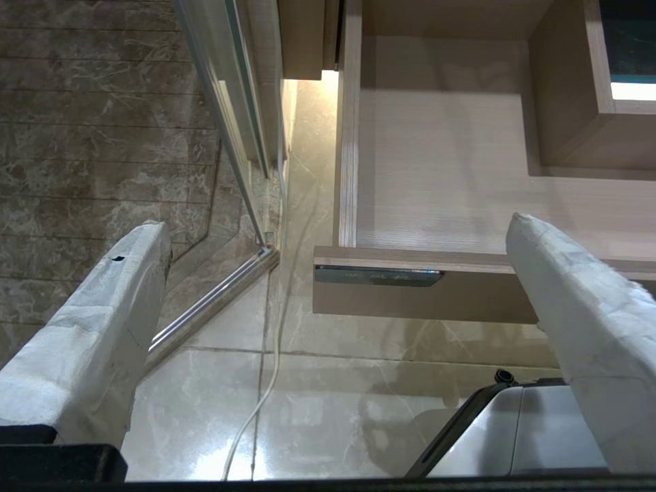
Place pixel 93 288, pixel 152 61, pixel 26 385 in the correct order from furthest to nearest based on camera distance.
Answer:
pixel 152 61, pixel 93 288, pixel 26 385

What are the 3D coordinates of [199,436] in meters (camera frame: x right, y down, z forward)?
(-0.117, 0.173, 0.394)

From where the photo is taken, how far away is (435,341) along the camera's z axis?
1.432 feet

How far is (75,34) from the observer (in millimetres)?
540

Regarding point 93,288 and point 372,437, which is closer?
point 93,288

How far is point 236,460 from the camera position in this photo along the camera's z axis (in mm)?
388

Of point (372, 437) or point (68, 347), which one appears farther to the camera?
point (372, 437)

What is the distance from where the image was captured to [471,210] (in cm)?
31.8

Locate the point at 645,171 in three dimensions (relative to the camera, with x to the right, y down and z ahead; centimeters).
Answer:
(22.6, -5.3, 33.3)

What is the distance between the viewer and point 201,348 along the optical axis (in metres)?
0.424

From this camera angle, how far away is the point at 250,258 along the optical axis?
1.432 ft

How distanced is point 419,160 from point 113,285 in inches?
10.57

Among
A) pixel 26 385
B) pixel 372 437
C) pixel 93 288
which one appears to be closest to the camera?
pixel 26 385

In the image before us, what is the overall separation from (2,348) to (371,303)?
0.379 metres

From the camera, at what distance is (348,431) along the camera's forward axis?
0.403 metres

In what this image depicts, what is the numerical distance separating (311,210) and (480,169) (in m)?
0.198

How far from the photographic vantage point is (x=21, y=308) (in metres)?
0.415

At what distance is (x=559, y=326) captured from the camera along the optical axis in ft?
0.346

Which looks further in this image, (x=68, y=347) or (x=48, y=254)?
(x=48, y=254)

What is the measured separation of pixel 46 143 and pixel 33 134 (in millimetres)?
22

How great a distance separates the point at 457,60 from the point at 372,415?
1.018ft

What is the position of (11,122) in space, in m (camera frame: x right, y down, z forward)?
(-0.366, -0.142, 0.491)

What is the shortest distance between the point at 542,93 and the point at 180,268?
1.127 ft
